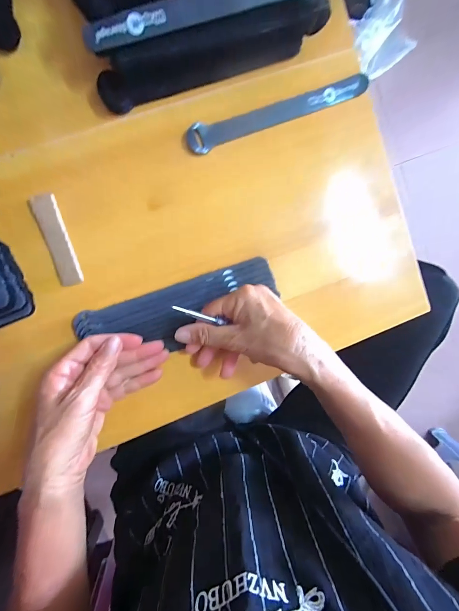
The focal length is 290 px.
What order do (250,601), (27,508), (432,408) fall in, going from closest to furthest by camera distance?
(250,601) < (27,508) < (432,408)

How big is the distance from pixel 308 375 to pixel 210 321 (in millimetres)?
98

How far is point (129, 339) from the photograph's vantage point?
0.272 m

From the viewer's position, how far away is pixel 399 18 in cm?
66.4

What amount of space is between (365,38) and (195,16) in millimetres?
648

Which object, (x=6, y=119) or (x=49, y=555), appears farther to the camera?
(x=6, y=119)

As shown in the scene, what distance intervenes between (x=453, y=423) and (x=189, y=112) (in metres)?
1.896

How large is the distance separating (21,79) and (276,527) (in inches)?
18.51

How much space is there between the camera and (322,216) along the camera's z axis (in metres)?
0.335

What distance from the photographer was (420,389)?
1.637 m

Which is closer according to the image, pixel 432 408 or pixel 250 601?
pixel 250 601

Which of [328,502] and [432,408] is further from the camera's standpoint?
[432,408]

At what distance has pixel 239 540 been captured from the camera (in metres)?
0.220

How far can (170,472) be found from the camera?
0.355 m

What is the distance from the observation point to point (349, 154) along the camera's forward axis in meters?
0.305

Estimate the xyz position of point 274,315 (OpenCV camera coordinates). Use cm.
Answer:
(3.8, 0.9, 24.3)

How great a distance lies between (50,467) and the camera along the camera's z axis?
8.63 inches

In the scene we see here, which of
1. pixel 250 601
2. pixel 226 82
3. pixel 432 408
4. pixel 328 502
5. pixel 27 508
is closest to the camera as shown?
pixel 250 601

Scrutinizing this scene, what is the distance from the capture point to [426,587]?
0.193 meters

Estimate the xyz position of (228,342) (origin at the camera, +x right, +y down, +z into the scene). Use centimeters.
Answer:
(-0.1, 3.3, 25.6)

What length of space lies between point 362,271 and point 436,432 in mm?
866

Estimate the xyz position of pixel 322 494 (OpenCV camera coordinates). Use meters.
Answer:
(0.086, 0.176, 0.266)

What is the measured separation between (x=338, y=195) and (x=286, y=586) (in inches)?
13.91
